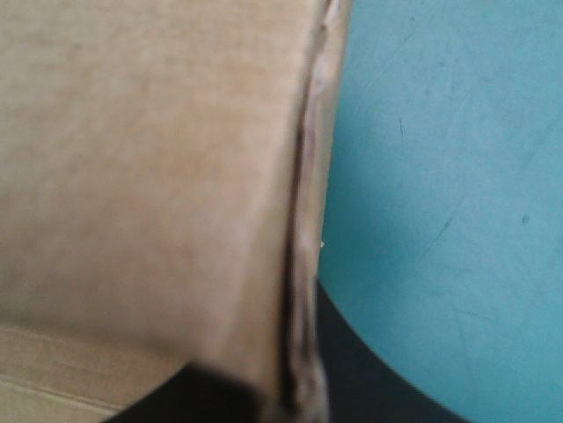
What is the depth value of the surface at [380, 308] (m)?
0.228 m

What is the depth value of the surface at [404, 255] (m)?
0.225 m

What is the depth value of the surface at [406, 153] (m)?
0.222 m

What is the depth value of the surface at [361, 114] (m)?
0.225 m

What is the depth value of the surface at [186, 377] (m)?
0.071 m

